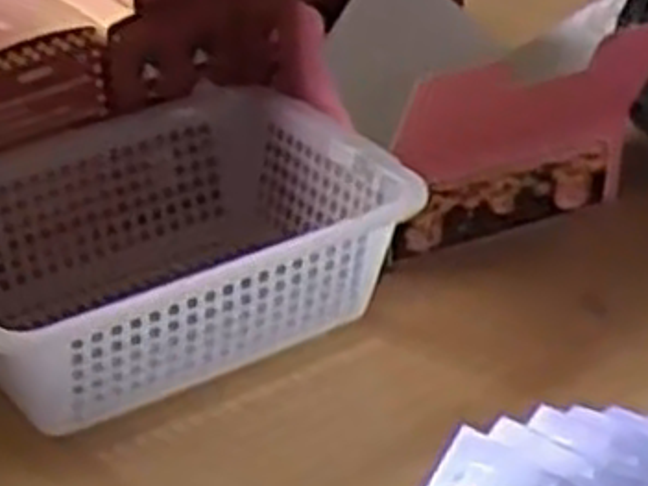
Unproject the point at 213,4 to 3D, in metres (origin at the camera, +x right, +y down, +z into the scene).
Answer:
(-0.066, -0.142, 0.812)

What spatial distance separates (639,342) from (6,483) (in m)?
0.350

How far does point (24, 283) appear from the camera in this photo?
0.793 metres

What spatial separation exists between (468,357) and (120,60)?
0.862 feet

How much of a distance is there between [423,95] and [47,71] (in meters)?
0.216

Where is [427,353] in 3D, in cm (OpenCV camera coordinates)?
(5.5, 6.0, 75.1)

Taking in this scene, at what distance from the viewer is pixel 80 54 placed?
2.567 feet

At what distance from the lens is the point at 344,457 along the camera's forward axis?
672 mm

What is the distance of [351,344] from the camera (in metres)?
0.750

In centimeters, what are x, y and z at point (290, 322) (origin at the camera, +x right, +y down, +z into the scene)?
(-1.8, 4.2, 72.9)

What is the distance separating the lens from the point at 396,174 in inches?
29.47

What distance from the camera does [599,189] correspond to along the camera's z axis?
866 millimetres

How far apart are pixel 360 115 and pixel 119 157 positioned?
154 millimetres

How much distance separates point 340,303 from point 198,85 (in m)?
0.181

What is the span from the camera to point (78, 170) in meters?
0.797

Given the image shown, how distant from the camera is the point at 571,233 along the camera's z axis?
0.855m

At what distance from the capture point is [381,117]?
0.869 meters
